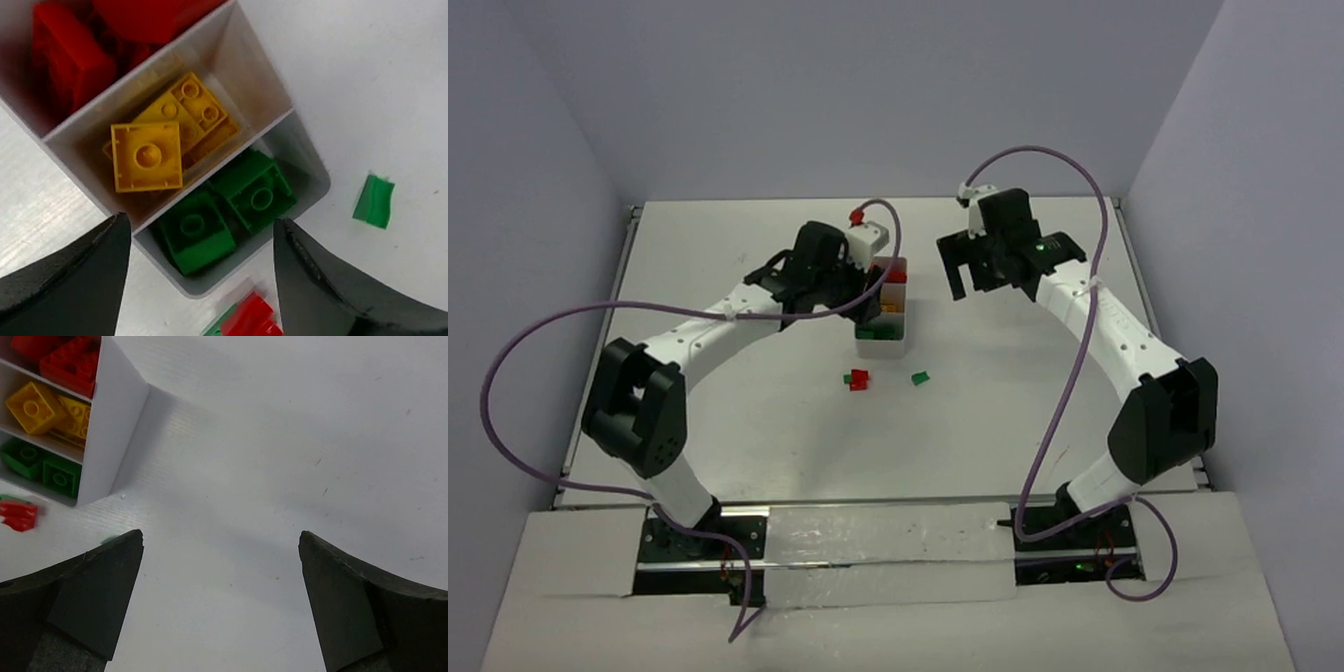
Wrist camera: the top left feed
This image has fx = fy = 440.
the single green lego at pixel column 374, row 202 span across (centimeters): 2.0
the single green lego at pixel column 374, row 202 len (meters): 0.031
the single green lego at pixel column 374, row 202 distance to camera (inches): 11.3
